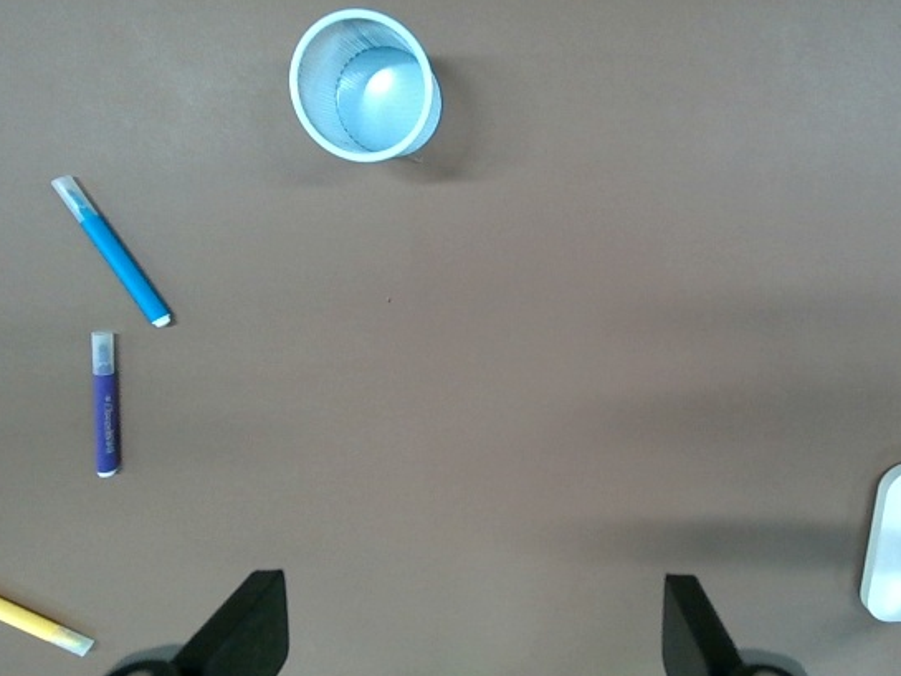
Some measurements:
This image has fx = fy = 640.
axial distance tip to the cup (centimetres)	35.5
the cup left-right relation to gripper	left
